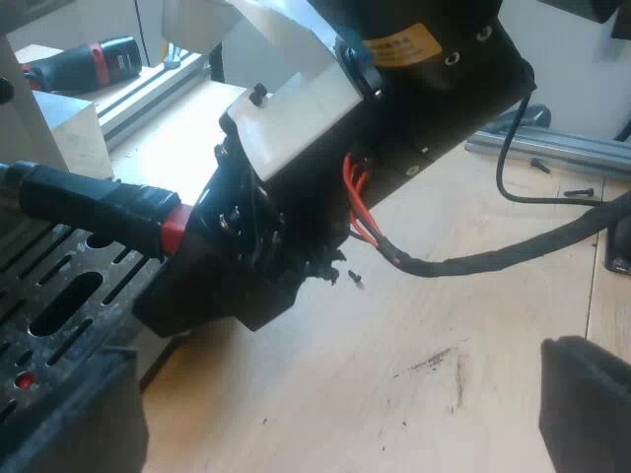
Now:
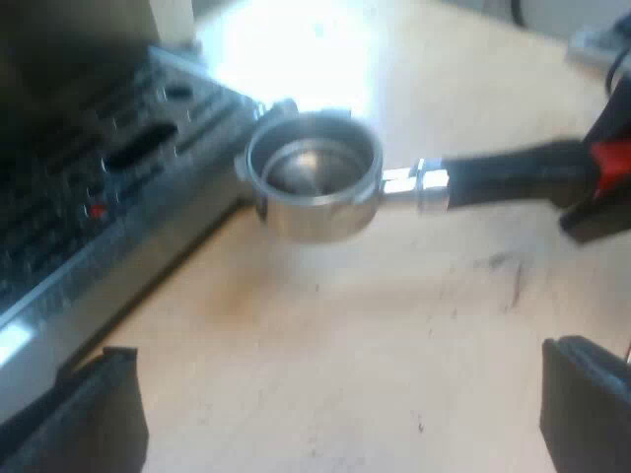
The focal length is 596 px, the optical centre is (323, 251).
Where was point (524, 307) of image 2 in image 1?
[469, 405]
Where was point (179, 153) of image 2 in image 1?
[106, 303]
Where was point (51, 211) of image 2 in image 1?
out of view
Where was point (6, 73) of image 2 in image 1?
out of view
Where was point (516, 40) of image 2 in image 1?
hidden
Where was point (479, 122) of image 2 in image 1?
[397, 223]
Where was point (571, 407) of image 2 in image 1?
on the gripper
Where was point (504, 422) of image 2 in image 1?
out of view
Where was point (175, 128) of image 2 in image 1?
[99, 277]
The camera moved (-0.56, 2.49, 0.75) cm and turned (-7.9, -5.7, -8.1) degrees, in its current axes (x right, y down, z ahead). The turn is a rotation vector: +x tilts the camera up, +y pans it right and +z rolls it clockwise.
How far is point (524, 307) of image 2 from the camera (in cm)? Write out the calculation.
In image 1: (469, 405)
Lens distortion: small
Without the rotation = (469, 405) rotated by (7.9, 5.7, 8.1) degrees = (511, 346)
Disparity in y = 346 - 307 = 39 px
Pixels from centre = 346 - 251 = 95 px
Depth = (focal length × move down - pixels from centre × move ahead) / disparity = (596 × 2.49 - 95 × 0.75) / 39 = (1484.04 - 71.25) / 39 = 1412.79 / 39 = 36.2 cm
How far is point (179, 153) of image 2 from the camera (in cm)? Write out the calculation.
In image 1: (106, 303)
Lens distortion: small
Without the rotation = (106, 303) rotated by (7.9, 5.7, 8.1) degrees = (172, 194)
Disparity in y = 194 - 153 = 41 px
Pixels from centre = 194 - 251 = -57 px
Depth = (focal length × move down - pixels from centre × move ahead) / disparity = (596 × 2.49 - (-57) × 0.75) / 41 = (1484.04 - (-42.75)) / 41 = 1526.79 / 41 = 37.2 cm
